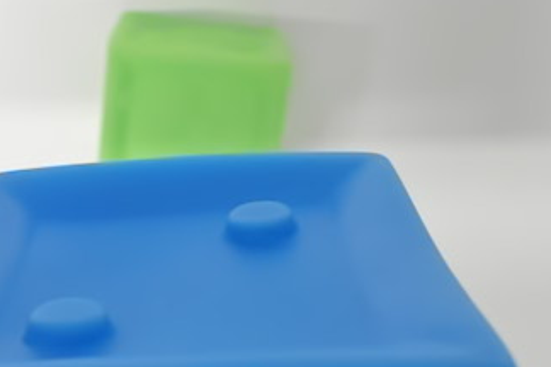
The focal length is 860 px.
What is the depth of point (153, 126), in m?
0.262
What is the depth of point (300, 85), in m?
0.303
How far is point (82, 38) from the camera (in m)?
0.298
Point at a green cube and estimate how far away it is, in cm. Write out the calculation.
Location: (196, 85)
Opposite edges: (105, 84), (287, 96)
Apparent size = sqrt((287 - 105)^2 + (96 - 84)^2) = 182 px
Real size ≈ 5.4 cm
Depth = focal length * real size / apparent size = 860 * 5.4 / 182 = 25.5 cm
